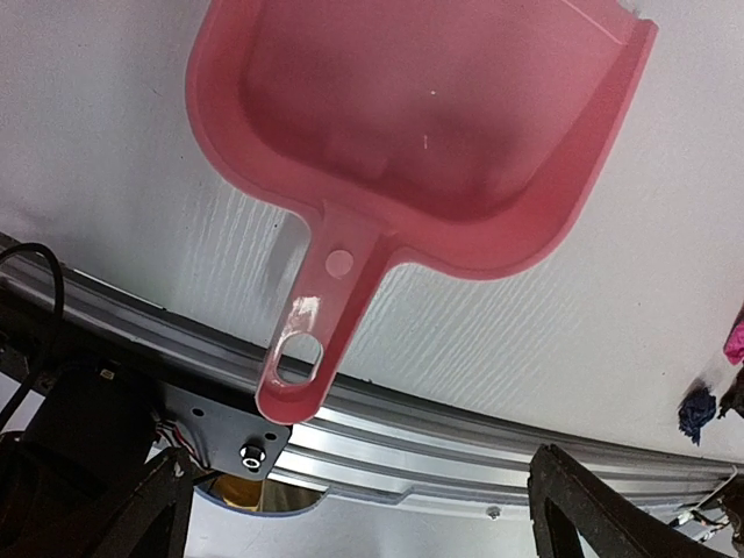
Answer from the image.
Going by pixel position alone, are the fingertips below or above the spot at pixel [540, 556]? Above.
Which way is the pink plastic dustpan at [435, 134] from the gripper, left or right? Right.
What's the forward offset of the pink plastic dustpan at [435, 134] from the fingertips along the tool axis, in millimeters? 85 mm.
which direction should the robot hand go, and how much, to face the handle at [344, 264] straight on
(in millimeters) Left: 5 mm, then up: 34 mm.
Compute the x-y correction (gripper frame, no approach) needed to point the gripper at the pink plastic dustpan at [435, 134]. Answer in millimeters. Right: 27 mm, then up: 74 mm.
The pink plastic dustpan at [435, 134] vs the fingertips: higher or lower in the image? Higher.
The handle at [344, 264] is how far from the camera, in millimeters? 130 mm.
